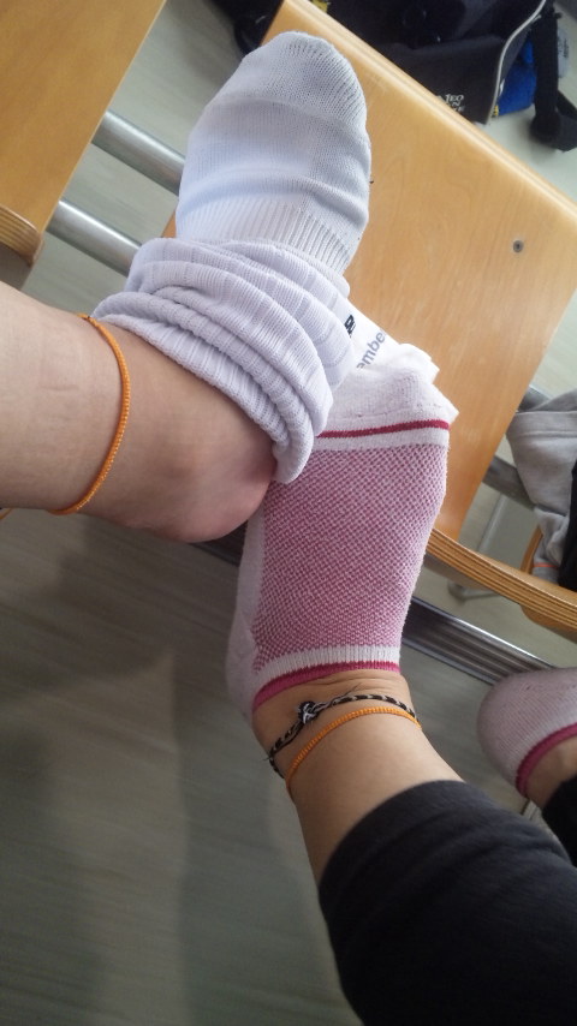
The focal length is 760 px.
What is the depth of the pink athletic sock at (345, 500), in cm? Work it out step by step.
Edge pixels: (377, 332), (282, 691)
Actual size ≈ 19.3 cm
Apparent size = sqrt((377 - 282)^2 + (691 - 332)^2) = 371 px
Depth = focal length * actual size / apparent size = 760 * 19.3 / 371 = 39.5 cm
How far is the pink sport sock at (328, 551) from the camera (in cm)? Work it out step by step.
Edge pixels: (399, 348), (309, 681)
Actual size ≈ 17.9 cm
Apparent size = sqrt((399 - 309)^2 + (681 - 348)^2) = 345 px
Depth = focal length * actual size / apparent size = 760 * 17.9 / 345 = 39.4 cm
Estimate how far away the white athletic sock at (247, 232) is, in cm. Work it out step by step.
Edge pixels: (297, 33), (285, 482)
Actual size ≈ 21.9 cm
Apparent size = sqrt((297 - 285)^2 + (482 - 33)^2) = 449 px
Depth = focal length * actual size / apparent size = 760 * 21.9 / 449 = 37.1 cm
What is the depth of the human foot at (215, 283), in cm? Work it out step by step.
Edge pixels: (296, 33), (281, 481)
Actual size ≈ 21.8 cm
Apparent size = sqrt((296 - 281)^2 + (481 - 33)^2) = 448 px
Depth = focal length * actual size / apparent size = 760 * 21.8 / 448 = 37.0 cm
